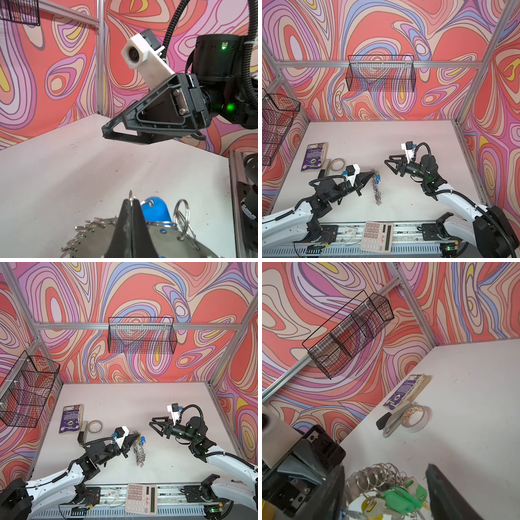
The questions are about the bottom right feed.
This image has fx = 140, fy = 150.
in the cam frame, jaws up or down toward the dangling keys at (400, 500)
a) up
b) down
b
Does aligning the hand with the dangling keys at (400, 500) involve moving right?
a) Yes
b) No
a
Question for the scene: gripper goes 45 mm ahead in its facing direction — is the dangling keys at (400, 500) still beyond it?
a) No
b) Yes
a
